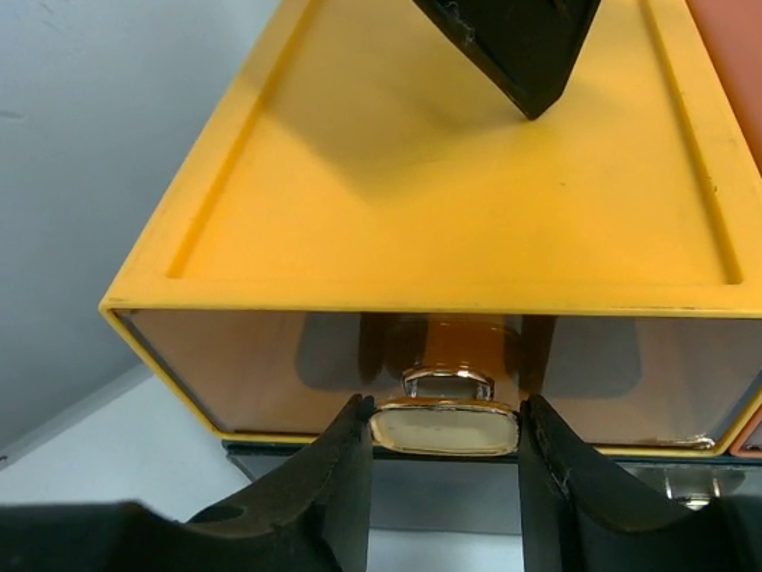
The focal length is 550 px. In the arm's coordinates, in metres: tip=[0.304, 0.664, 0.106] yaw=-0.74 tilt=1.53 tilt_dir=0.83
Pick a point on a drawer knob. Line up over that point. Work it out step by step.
Drawer knob: at (444, 435)
Where the gripper would land: (443, 409)
Offset right in the image ≈ 0.001 m
Offset up in the image ≈ -0.014 m
Image right, in the arm's axes = (cos(yaw), sin(yaw)) = (cos(-0.74), sin(-0.74)) = (0.738, -0.674)
Image up, in the arm's axes = (-sin(yaw), cos(yaw)) = (0.674, 0.738)
Move = offset right × image right + offset up × image up = 0.001 × (0.738, -0.674) + (-0.014) × (0.674, 0.738) = (-0.009, -0.011) m
Target = tip + move = (0.304, 0.664) + (-0.009, -0.011) = (0.295, 0.653) m
Length of the move = √((-0.009)² + (-0.011)²) = 0.014 m
Lined up before the move (within 0.02 m)? 0.014 < 0.02, so yes
